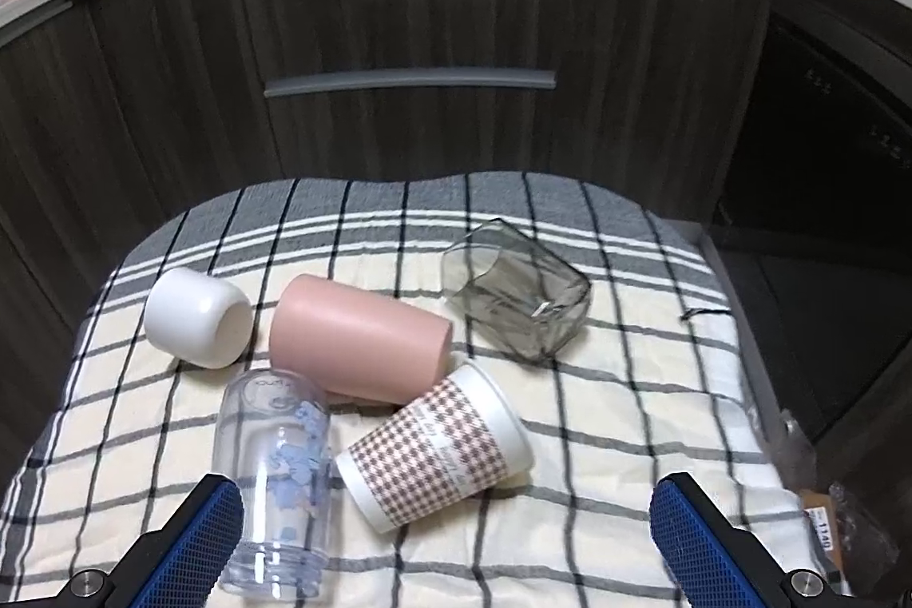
Q: If objects were handed over in order from the top of the image to the bottom, which of the patterned paper cup at [458, 439] or the white cup at [196, 316] would be handed over first?
A: the white cup
Q: After a horizontal mirror of the image, is the white cup at [196, 316] found to the left or right of the pink cup at [365, 345]?
A: right
Q: For someone facing the camera, would it be right to tell them the pink cup at [365, 345] is on their right compared to the white cup at [196, 316]?
A: no
Q: If you spun the picture half a turn, which of the white cup at [196, 316] or the patterned paper cup at [458, 439] would sit lower in the frame?
A: the white cup
